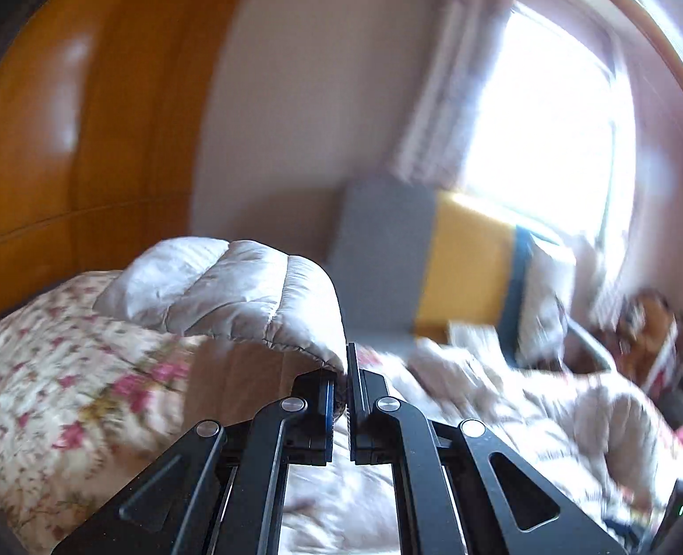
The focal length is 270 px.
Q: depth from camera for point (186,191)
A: 1201 millimeters
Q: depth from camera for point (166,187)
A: 1029 millimeters
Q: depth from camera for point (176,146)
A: 998 millimeters
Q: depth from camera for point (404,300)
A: 1046 millimeters
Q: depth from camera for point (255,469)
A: 51 millimeters
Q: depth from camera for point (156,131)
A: 827 millimeters
